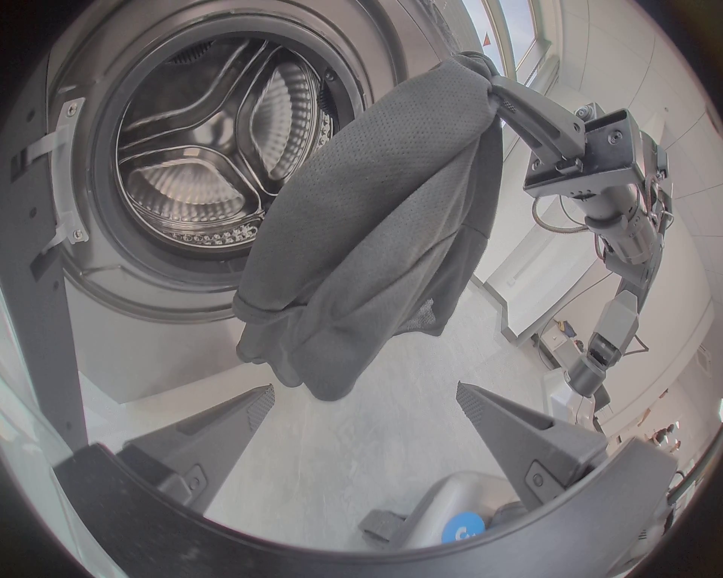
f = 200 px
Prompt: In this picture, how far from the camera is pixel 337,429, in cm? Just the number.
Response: 45.8

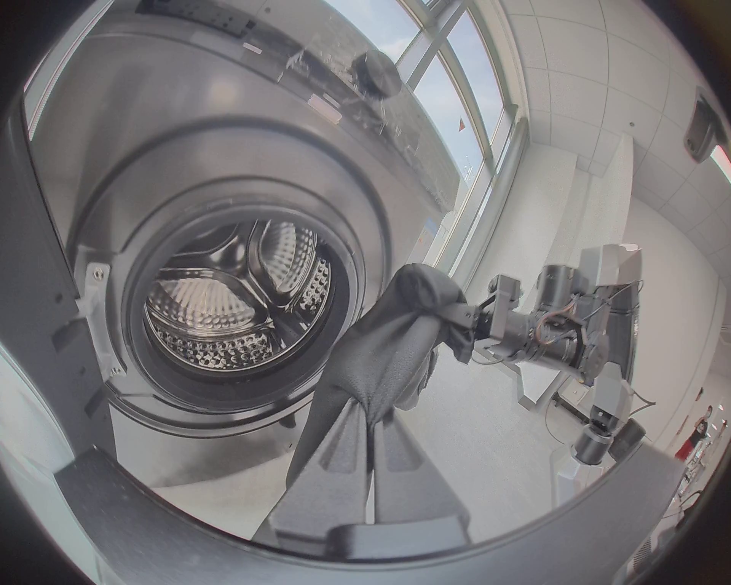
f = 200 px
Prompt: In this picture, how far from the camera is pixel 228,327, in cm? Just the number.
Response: 48.9

